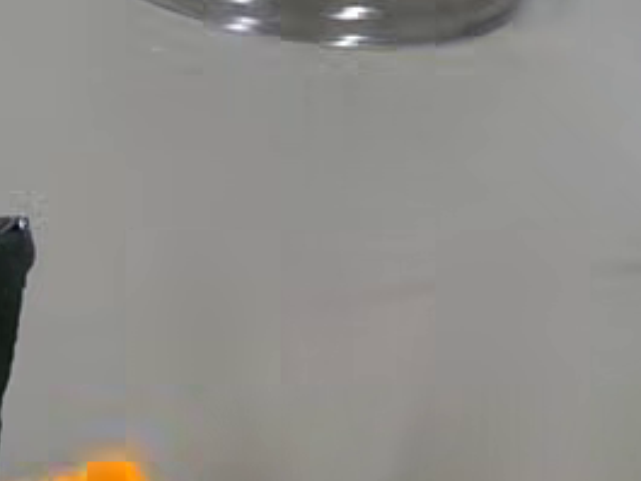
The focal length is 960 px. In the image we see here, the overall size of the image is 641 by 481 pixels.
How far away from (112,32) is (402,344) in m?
0.205

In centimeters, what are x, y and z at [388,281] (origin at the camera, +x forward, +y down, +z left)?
(28.3, 1.2, -2.0)

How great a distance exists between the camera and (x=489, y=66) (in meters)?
0.431

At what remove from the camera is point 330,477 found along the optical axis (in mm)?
218

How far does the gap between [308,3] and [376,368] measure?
0.728ft

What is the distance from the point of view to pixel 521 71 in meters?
0.431

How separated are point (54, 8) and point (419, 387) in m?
0.248

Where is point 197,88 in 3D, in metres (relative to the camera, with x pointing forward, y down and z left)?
(0.364, -0.059, 0.047)

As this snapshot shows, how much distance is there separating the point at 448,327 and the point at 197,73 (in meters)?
0.162

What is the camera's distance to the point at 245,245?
0.284 meters

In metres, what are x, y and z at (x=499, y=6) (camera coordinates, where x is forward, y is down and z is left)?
(0.468, -0.117, -0.089)

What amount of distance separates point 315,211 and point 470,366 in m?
0.077

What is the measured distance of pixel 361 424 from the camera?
233mm

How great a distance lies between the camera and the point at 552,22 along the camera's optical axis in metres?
0.485

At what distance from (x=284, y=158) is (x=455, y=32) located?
160 mm

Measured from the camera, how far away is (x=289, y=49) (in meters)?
0.410

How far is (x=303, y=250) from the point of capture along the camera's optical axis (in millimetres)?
288

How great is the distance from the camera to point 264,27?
0.418 m
